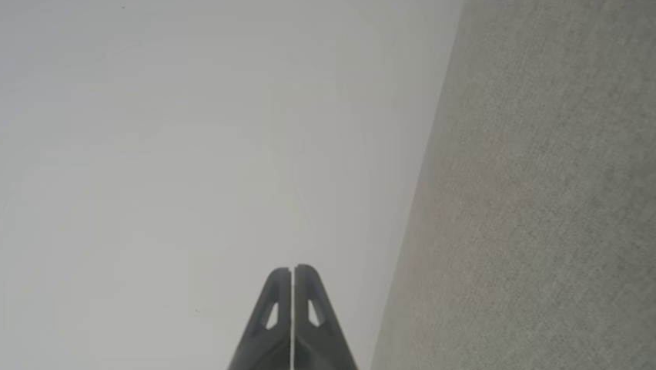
* **the point at (580, 222) depth:** 0.188 m
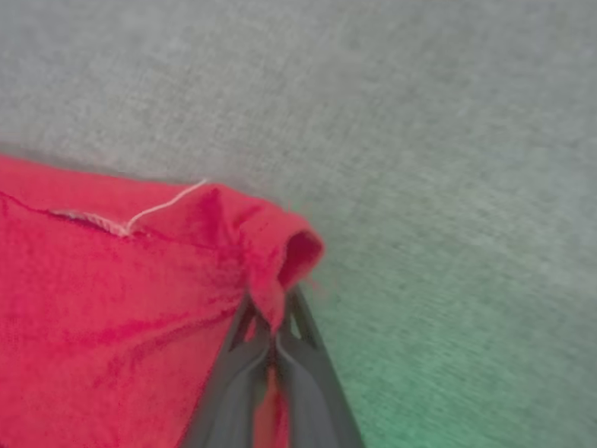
* **the point at (504, 281) depth:** 0.114 m
